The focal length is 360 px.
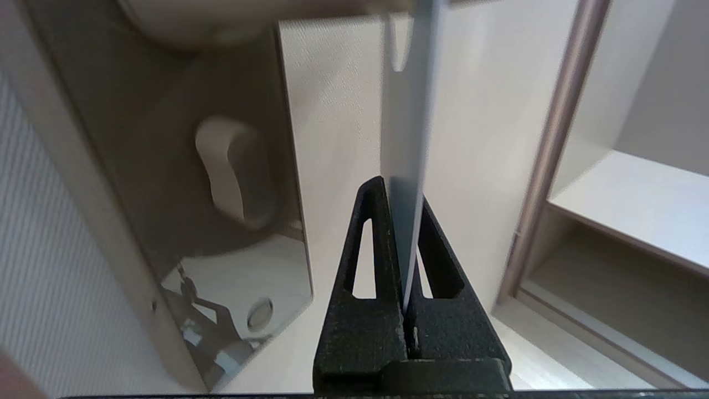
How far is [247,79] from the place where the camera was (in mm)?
136

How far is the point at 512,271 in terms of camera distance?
109.8 centimetres

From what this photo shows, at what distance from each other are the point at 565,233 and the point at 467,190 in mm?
938

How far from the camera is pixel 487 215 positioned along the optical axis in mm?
658

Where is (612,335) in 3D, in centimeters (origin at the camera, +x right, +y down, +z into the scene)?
(75.3, 38.4, 102.7)

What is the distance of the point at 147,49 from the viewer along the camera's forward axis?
109mm

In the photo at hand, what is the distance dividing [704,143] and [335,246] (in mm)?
1289

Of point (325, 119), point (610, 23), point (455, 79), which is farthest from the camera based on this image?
point (610, 23)

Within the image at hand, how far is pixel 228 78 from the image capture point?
13.0cm

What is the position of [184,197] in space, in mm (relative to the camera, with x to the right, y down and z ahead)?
(-63, -3, 134)

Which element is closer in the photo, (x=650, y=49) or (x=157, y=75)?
(x=157, y=75)

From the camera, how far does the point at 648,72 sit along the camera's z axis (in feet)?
3.417

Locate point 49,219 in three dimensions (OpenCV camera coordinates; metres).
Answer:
(-0.104, 0.006, 0.121)

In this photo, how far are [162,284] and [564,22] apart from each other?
756 millimetres

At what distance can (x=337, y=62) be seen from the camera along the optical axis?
202mm

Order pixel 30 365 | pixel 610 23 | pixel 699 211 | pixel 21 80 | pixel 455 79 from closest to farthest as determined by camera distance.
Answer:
pixel 21 80 → pixel 30 365 → pixel 455 79 → pixel 610 23 → pixel 699 211

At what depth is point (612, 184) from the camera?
1.021m

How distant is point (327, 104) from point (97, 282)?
0.462 ft

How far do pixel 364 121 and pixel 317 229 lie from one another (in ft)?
0.256

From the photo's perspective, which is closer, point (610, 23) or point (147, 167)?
point (147, 167)

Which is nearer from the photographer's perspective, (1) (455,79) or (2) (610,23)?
(1) (455,79)

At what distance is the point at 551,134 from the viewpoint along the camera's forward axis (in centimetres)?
83.8

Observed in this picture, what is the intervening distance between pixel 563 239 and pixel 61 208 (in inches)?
56.40
